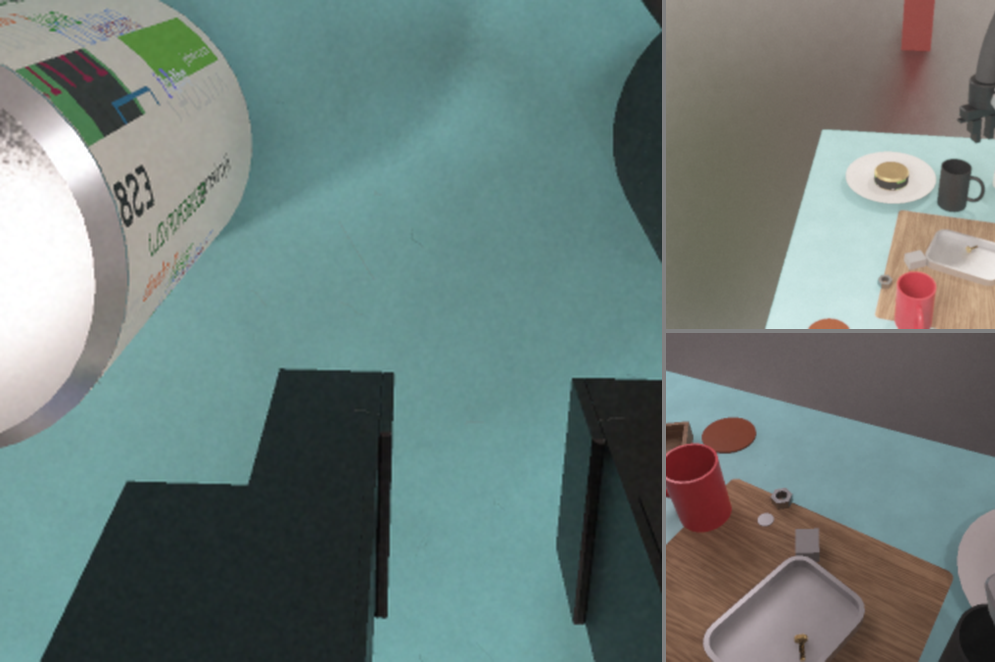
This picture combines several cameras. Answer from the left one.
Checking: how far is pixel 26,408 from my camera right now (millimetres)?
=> about 181 millimetres
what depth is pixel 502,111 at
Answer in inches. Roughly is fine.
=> about 10 inches
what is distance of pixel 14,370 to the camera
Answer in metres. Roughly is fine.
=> about 0.18 metres
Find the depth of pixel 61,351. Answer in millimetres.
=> about 176 millimetres
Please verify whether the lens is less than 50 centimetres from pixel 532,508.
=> yes
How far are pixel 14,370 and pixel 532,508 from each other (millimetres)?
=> about 169 millimetres
